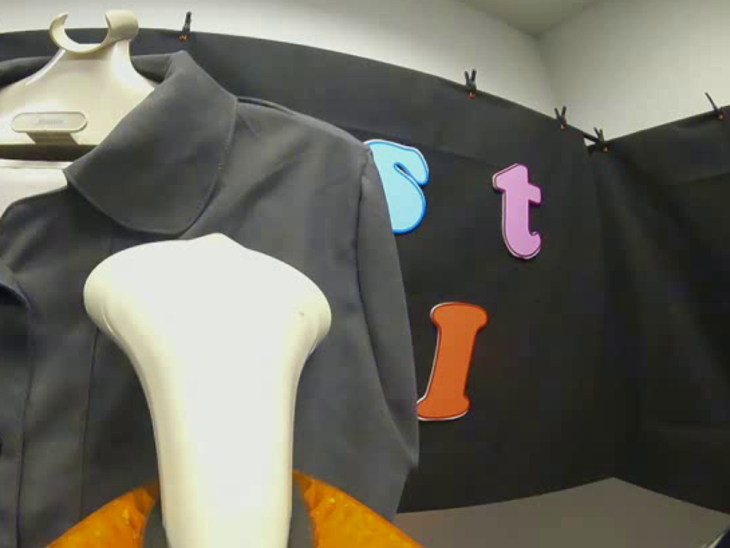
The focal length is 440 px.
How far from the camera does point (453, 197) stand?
1132mm

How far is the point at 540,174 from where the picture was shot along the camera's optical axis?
4.280ft

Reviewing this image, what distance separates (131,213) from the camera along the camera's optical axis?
0.203 metres

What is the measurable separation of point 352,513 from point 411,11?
243.2cm

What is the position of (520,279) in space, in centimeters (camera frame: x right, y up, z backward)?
(44.3, -1.1, -118.6)

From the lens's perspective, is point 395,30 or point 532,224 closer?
point 532,224

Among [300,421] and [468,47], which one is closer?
[300,421]

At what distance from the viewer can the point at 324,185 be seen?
0.274 metres

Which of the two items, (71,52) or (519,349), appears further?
(519,349)

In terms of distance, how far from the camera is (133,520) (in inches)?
3.44

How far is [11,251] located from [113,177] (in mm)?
72

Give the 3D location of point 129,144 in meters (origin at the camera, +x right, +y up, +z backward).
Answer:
(-0.120, 0.083, -0.200)

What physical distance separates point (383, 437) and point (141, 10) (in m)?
1.829

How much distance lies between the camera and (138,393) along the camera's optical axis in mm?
194

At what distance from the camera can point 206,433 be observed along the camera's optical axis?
10.4 cm

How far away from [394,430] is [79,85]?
33.3 cm

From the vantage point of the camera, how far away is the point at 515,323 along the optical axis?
1.157m
